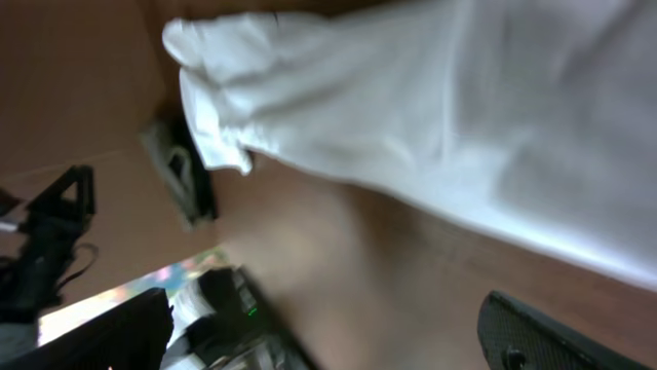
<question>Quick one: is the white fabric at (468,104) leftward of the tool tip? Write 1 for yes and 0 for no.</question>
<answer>0</answer>
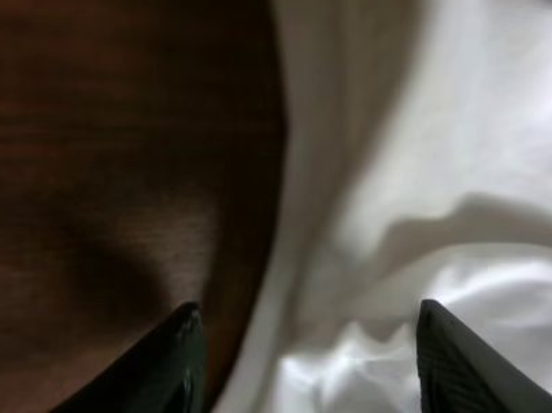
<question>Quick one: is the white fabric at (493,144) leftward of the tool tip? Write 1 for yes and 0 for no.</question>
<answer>0</answer>
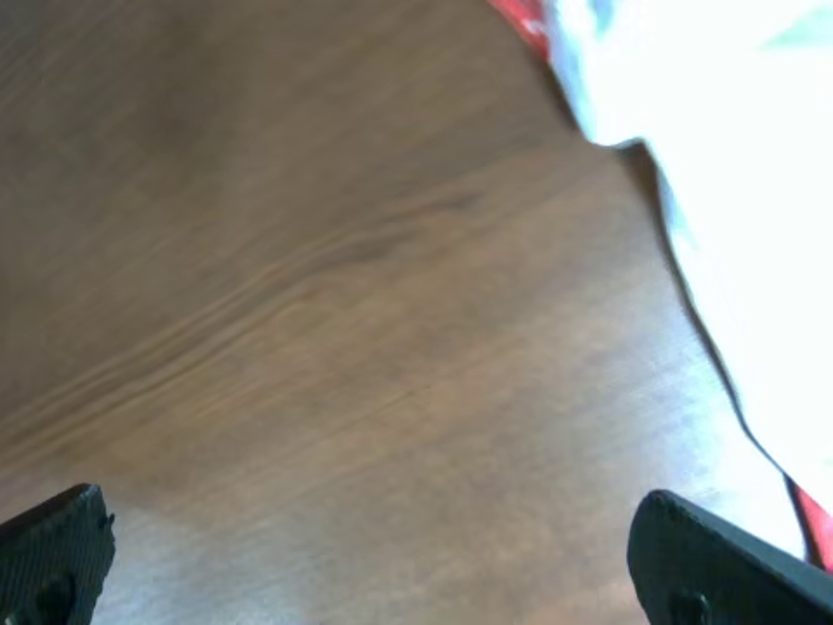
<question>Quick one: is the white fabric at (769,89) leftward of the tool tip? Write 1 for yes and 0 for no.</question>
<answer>0</answer>
